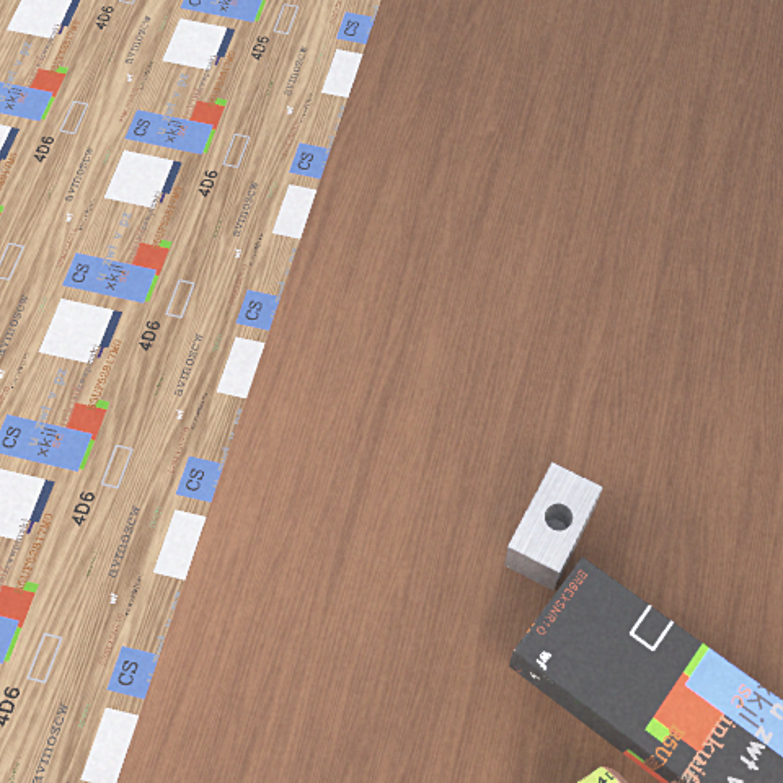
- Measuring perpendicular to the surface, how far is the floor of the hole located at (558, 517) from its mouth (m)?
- Roughly 0.036m.
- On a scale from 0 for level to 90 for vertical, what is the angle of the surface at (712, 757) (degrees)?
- Roughly 0°.
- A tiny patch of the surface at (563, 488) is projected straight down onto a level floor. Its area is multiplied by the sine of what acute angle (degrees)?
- Roughly 90°.
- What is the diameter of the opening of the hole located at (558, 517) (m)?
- Roughly 0.019m.
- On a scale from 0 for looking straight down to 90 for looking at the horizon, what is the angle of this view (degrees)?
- Roughly 23°.
